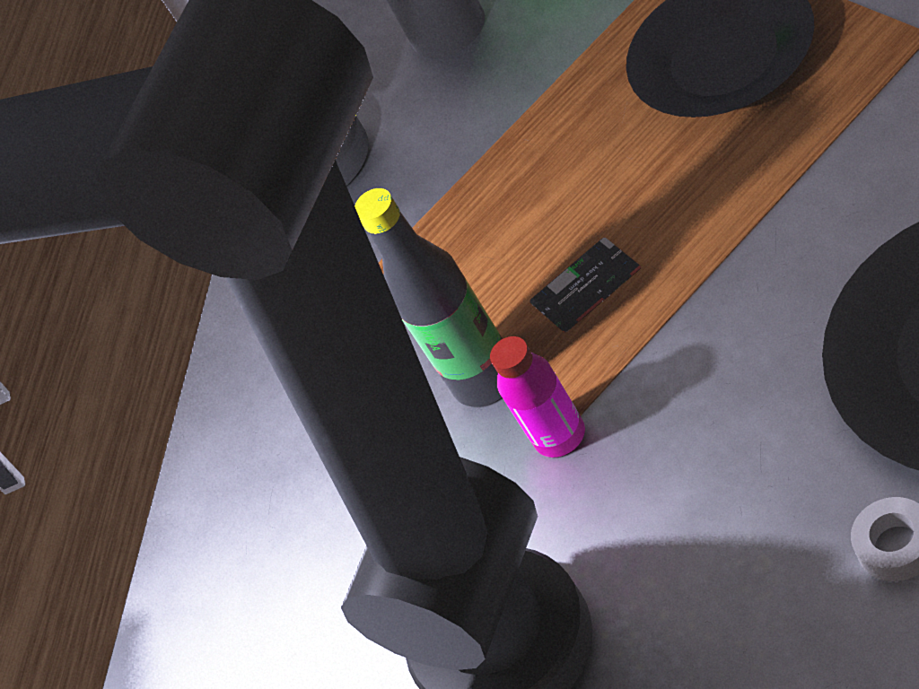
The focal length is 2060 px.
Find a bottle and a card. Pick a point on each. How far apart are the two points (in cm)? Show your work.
Bottle: pixel (537, 398), depth ~ 157.7 cm
Card: pixel (584, 284), depth ~ 173.0 cm
Difference across the image ~ 10.3 cm
Depth difference = 173.0 - 157.7 = 15.3 cm
Straight-line distance = sqrt(difference across the image**2 + depth difference**2) = sqrt(10.3**2 + 15.3**2) = 18.4 cm
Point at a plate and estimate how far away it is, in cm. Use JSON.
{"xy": [716, 53], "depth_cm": 182.7}
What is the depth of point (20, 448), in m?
2.914
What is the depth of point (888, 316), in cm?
158.6
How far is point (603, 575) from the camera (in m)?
1.555
